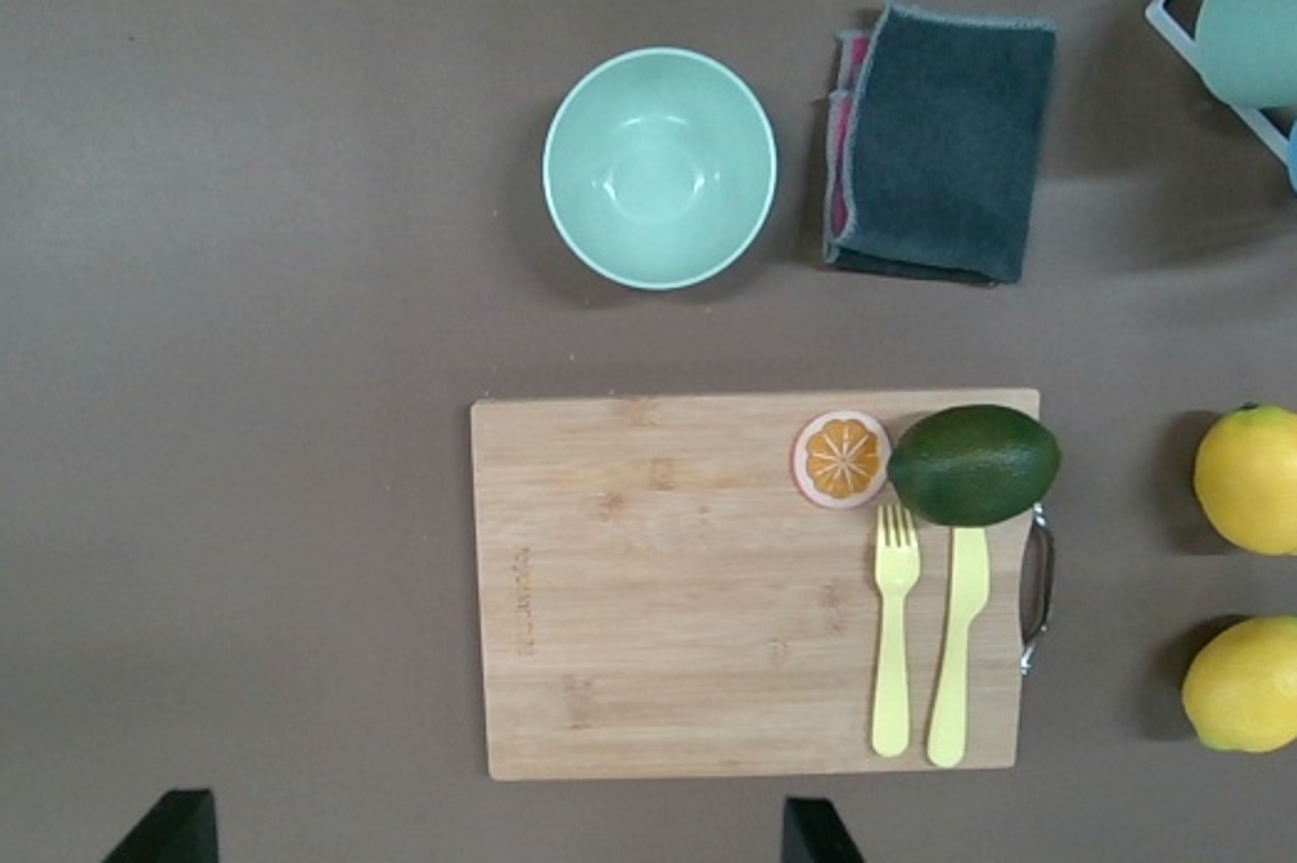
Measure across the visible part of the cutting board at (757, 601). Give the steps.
Real size ≈ 23.8 cm
Edges: (754, 396), (761, 775)
Apparent size = sqrt((761 - 754)^2 + (775 - 396)^2) = 379 px
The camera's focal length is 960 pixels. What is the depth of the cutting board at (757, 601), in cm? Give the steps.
Distance from the camera = focal length * real size / apparent size = 960 * 23.8 / 379 = 60.3 cm
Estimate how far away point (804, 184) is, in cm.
54.2
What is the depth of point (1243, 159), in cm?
53.5
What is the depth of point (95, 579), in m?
0.592
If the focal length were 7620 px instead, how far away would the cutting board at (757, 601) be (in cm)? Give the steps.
Distance from the camera = focal length * real size / apparent size = 7620 * 23.8 / 379 = 478.5 cm
